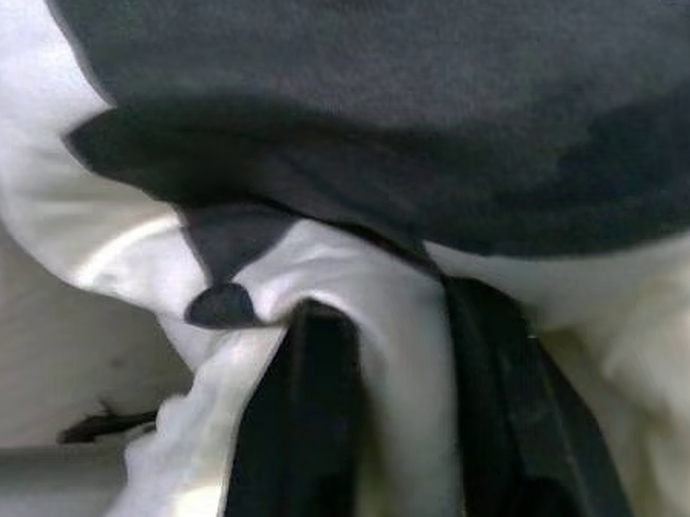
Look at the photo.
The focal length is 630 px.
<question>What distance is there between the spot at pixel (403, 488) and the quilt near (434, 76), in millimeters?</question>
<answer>It comes to 51 mm.</answer>
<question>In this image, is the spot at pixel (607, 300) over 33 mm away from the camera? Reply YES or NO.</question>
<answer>YES.</answer>
